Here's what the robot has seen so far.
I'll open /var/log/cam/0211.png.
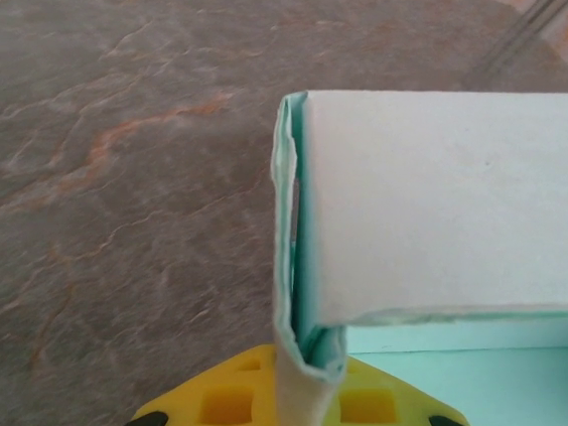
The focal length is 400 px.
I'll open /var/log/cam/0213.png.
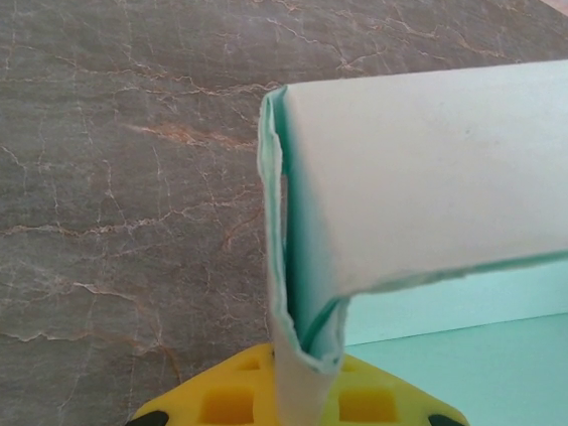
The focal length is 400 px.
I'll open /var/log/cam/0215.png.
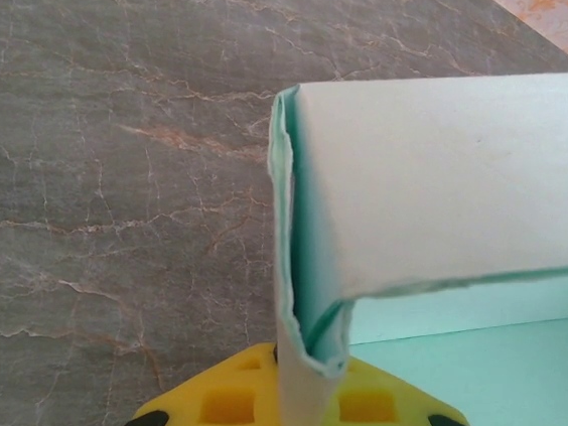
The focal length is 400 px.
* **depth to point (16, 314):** 15.1 centimetres.
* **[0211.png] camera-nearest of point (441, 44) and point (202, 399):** Point (202, 399).
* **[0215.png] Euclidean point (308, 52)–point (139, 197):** 15.4 centimetres.
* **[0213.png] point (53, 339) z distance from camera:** 15.0 centimetres.
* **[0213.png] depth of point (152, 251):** 17.5 centimetres.
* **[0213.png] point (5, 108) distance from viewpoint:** 17.6 centimetres.
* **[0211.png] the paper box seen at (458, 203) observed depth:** 4.6 centimetres.
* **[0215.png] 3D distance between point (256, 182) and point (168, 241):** 5.7 centimetres.
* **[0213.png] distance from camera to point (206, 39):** 23.1 centimetres.
